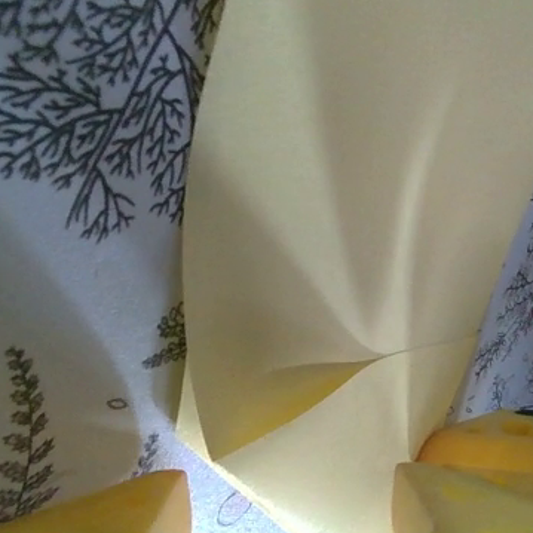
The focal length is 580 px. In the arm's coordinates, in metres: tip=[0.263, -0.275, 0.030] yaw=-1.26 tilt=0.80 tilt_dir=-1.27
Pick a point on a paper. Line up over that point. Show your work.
Paper: pixel (400, 67)
Going straight down, the gripper lands at: (235, 453)
Offset right in the image ≈ 0.039 m
Offset up in the image ≈ 0.061 m
Image right, in the arm's axes = (cos(yaw), sin(yaw)) = (cos(-1.26), sin(-1.26)) = (0.306, -0.952)
Image up, in the arm's axes = (-sin(yaw), cos(yaw)) = (0.952, 0.306)
Move = offset right × image right + offset up × image up = 0.039 × (0.306, -0.952) + 0.061 × (0.952, 0.306) = (0.070, -0.018) m
Target = tip + move = (0.263, -0.275) + (0.070, -0.018) = (0.333, -0.293) m
Distance to move = √(0.070² + (-0.018)²) = 0.072 m
Lined up before the move (within 0.02 m)? 0.072 ≥ 0.02, so no
